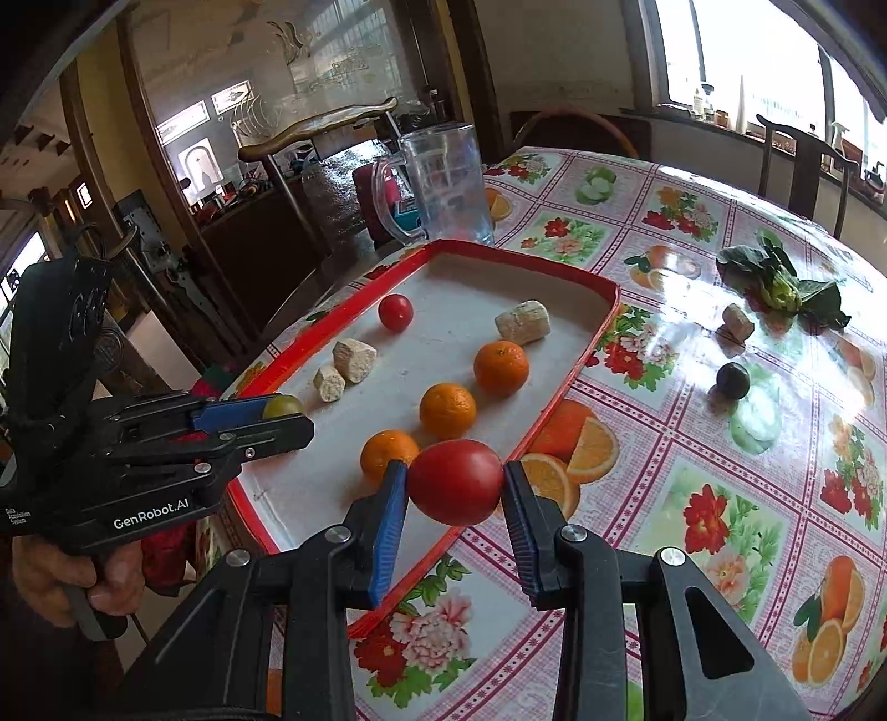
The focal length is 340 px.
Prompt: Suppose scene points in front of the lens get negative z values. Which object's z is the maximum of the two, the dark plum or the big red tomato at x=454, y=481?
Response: The big red tomato

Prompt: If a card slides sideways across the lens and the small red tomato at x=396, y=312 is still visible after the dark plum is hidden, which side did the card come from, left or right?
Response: Right

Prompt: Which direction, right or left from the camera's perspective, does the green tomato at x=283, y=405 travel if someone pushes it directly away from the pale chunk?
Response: Left

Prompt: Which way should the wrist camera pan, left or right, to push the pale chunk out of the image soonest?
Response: Left

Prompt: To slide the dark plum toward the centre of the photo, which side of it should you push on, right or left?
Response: Right

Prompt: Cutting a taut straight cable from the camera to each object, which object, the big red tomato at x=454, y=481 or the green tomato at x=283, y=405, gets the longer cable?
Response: The green tomato

